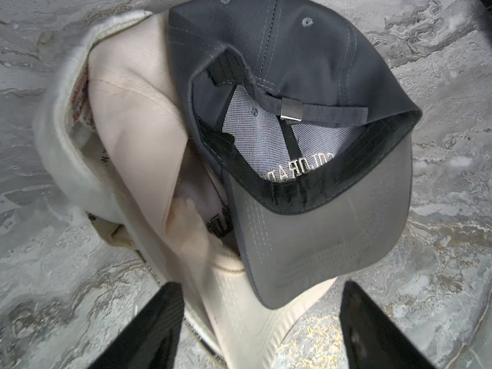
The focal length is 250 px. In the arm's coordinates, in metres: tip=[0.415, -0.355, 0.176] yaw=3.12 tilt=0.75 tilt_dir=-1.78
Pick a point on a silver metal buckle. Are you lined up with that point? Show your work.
Silver metal buckle: pixel (289, 111)
Where the gripper would land if lowered vertically: (244, 269)
Gap right in the image: about 0.042 m
Gap up in the image: about 0.120 m
Image right, in the arm's axes = (cos(yaw), sin(yaw)) = (cos(3.12), sin(3.12)) = (-1.000, 0.022)
Image up, in the arm's axes = (-sin(yaw), cos(yaw)) = (-0.022, -1.000)
Move = gap right * image right + gap up * image up = 0.042 * (-1.000, 0.022) + 0.120 * (-0.022, -1.000) = (-0.045, -0.119) m
New position = tip + move = (0.415, -0.355) + (-0.045, -0.119) = (0.370, -0.474) m
Length of the move = sqrt((-0.045)^2 + (-0.119)^2) = 0.127 m
Lined up (within 0.02 m)? 0.127 >= 0.02, so no
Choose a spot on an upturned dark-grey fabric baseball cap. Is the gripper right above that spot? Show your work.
Upturned dark-grey fabric baseball cap: pixel (297, 38)
Where the gripper would land if lowered vertically: (244, 269)
Gap right in the image: about 0.039 m
Gap up in the image: about 0.160 m
Image right, in the arm's axes = (cos(yaw), sin(yaw)) = (cos(3.12), sin(3.12)) = (-1.000, 0.022)
Image up, in the arm's axes = (-sin(yaw), cos(yaw)) = (-0.022, -1.000)
Move = gap right * image right + gap up * image up = 0.039 * (-1.000, 0.022) + 0.160 * (-0.022, -1.000) = (-0.043, -0.159) m
New position = tip + move = (0.415, -0.355) + (-0.043, -0.159) = (0.372, -0.514) m
Length of the move = sqrt((-0.043)^2 + (-0.159)^2) = 0.165 m
Lined up (within 0.02 m)? 0.165 >= 0.02, so no
